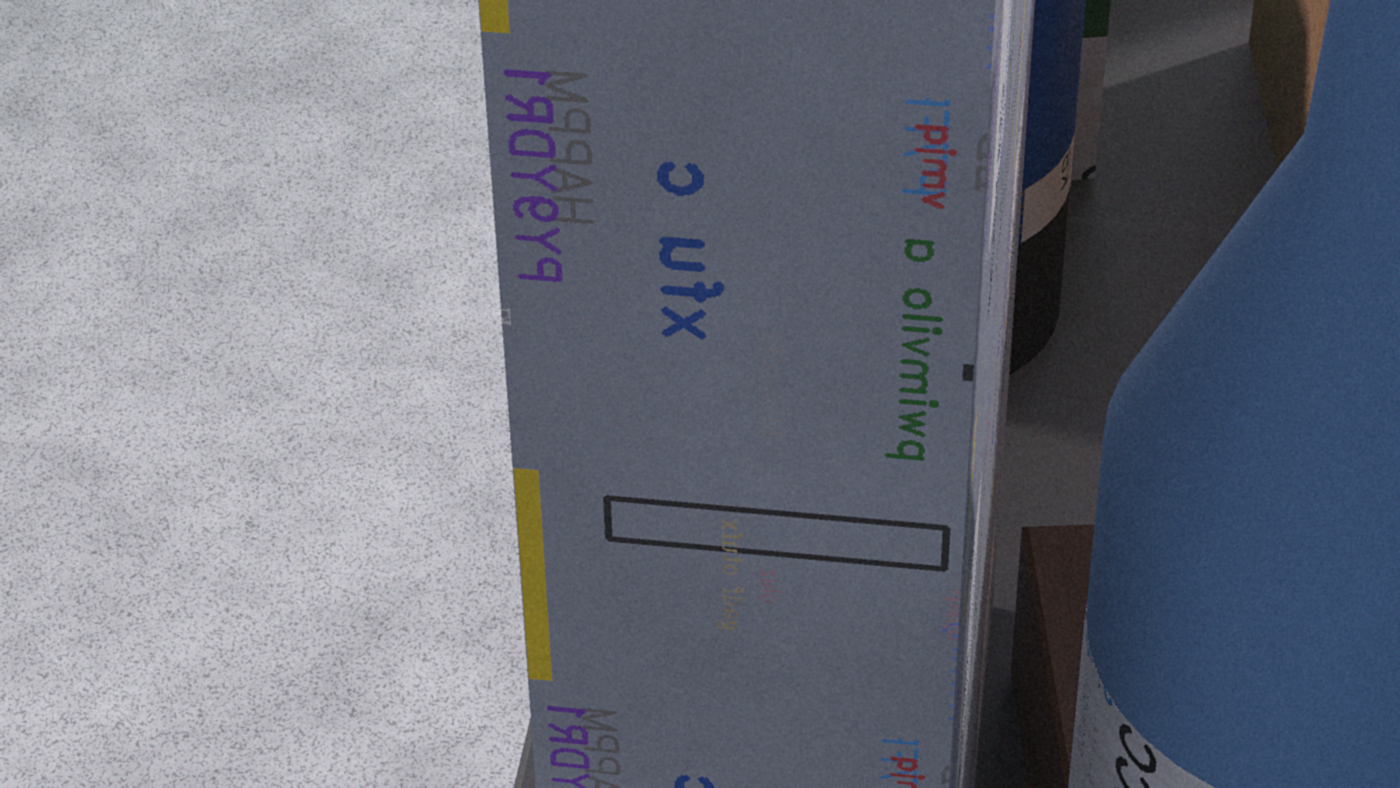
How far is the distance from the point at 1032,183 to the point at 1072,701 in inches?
6.03

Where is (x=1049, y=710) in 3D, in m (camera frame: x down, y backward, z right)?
(0.062, -0.586, 0.068)

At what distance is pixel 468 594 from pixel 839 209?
1.361 meters

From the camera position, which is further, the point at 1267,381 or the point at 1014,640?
the point at 1014,640

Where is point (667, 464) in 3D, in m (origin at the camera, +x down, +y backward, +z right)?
(0.009, -0.386, -0.004)

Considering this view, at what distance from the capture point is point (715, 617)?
40.3 centimetres

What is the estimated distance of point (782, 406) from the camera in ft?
1.237

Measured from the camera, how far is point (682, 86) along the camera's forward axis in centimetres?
34.7

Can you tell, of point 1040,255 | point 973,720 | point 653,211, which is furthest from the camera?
point 1040,255

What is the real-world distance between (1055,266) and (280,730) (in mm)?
979

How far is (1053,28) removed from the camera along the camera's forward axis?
666 millimetres

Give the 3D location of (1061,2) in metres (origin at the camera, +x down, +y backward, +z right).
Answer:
(-0.086, -0.664, 0.080)

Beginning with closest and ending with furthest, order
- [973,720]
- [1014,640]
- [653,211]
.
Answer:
[653,211]
[973,720]
[1014,640]

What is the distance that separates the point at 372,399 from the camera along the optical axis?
1831mm

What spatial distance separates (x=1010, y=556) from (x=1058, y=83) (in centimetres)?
10.7

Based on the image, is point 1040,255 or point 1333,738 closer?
point 1333,738

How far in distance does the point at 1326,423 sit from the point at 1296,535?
0.052 feet

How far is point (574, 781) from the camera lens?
42.8 centimetres

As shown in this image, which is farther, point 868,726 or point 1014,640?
point 1014,640

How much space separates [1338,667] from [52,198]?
1.680 meters

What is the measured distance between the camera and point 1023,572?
24.42 inches

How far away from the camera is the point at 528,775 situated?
62.9 cm

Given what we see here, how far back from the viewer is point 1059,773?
575mm
